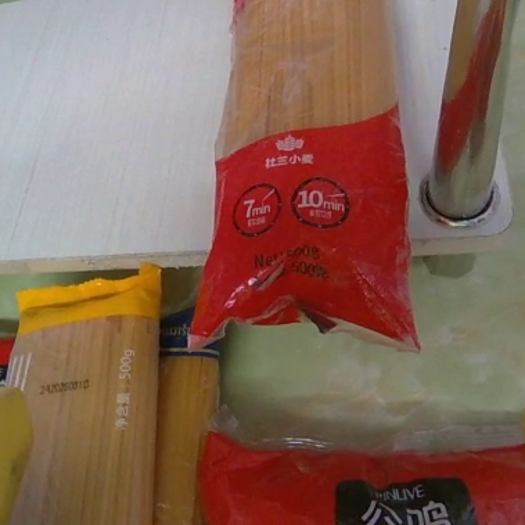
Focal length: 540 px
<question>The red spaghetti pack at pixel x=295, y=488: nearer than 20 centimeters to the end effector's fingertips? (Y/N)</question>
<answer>Y.</answer>
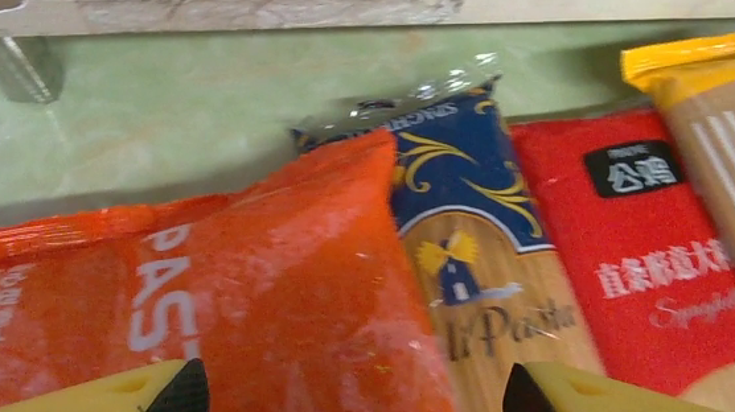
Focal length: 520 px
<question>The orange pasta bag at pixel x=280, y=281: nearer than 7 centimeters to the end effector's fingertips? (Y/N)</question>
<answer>Y.</answer>
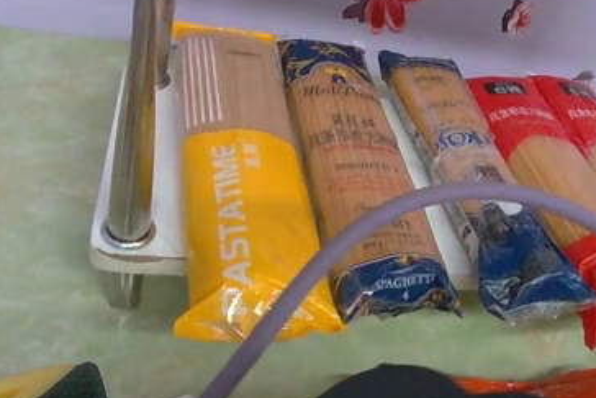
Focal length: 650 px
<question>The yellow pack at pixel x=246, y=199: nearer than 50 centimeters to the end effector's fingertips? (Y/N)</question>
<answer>Y.</answer>
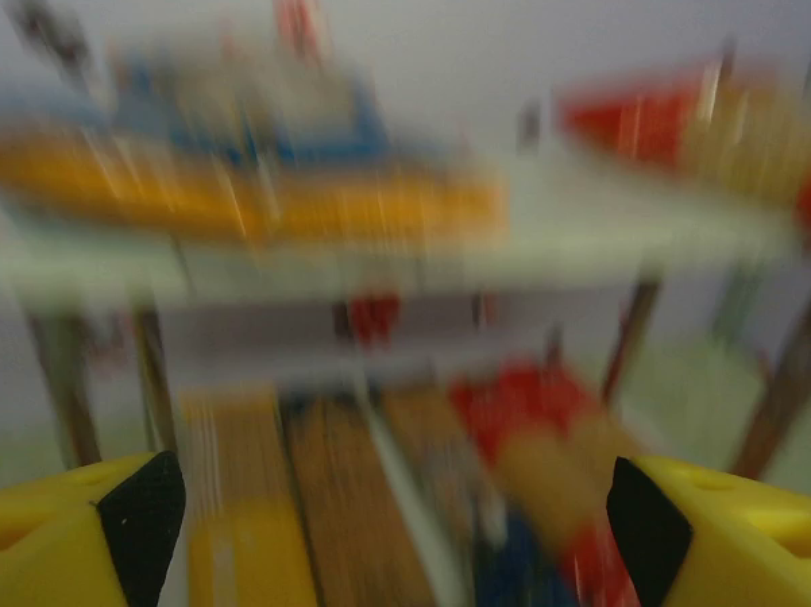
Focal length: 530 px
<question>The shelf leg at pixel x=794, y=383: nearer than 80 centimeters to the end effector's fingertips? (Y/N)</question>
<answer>Y.</answer>
